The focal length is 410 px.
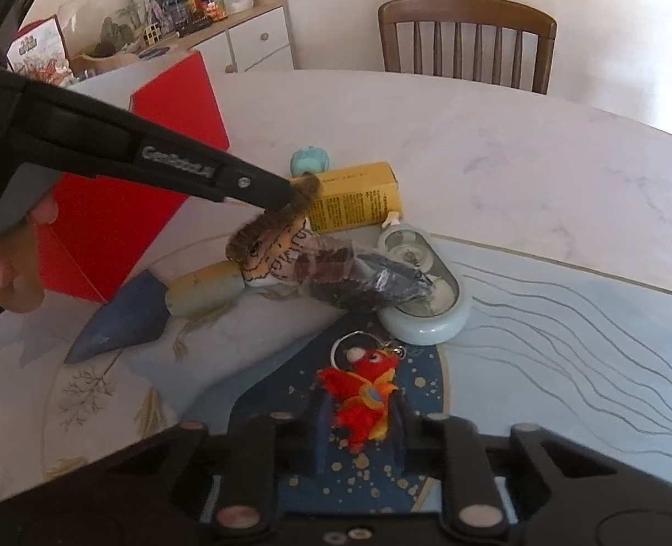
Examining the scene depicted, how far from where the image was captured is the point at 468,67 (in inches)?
38.00

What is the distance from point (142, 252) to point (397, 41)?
93.5 cm

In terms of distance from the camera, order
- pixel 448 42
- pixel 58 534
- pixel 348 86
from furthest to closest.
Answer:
pixel 448 42 → pixel 348 86 → pixel 58 534

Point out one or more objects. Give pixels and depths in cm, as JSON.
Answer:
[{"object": "scrunchie", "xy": [271, 222], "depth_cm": 23.3}, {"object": "cartoon-printed packet", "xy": [282, 258], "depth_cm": 22.7}, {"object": "red dragon keychain", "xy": [361, 394], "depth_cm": 13.8}]

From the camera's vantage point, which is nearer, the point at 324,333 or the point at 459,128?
the point at 324,333

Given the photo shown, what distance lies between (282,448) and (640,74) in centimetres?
123.7

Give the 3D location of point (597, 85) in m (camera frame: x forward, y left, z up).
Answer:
(0.882, -0.707, 0.537)

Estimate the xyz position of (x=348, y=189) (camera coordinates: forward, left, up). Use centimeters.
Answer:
(25.9, -0.8, 5.3)

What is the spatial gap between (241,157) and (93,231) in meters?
0.172

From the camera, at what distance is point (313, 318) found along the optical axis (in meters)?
0.230

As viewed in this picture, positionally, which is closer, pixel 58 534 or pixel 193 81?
pixel 58 534

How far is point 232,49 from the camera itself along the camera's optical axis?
91.6 centimetres

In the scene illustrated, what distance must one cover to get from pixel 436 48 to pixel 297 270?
39.09 inches

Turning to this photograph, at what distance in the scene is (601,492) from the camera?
0.052 metres

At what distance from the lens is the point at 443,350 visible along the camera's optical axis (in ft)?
0.668

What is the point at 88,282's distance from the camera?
0.815 ft

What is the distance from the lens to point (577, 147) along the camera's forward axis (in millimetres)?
325

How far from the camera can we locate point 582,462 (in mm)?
66
